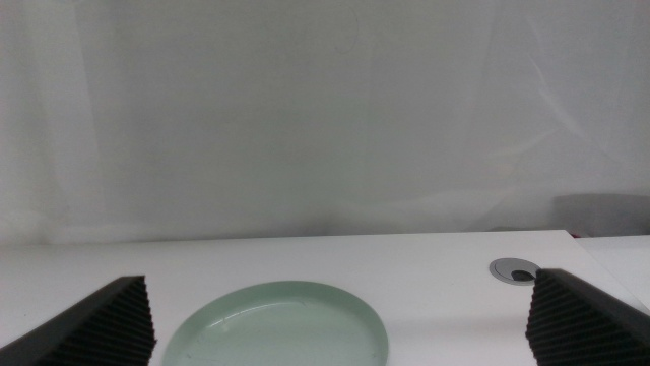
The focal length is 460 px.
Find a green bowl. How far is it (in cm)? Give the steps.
Position in the image: (276, 327)
Opposite edges: (184, 323), (382, 323)
Size in pixels = 382 - 184 = 198 px
True size: about 18.0 cm
Distance from the camera = focal length * true size / size in pixels = 460 * 18.0 / 198 = 41.8 cm
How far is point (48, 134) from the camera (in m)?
0.56
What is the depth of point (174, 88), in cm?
55.0
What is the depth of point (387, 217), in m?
0.63
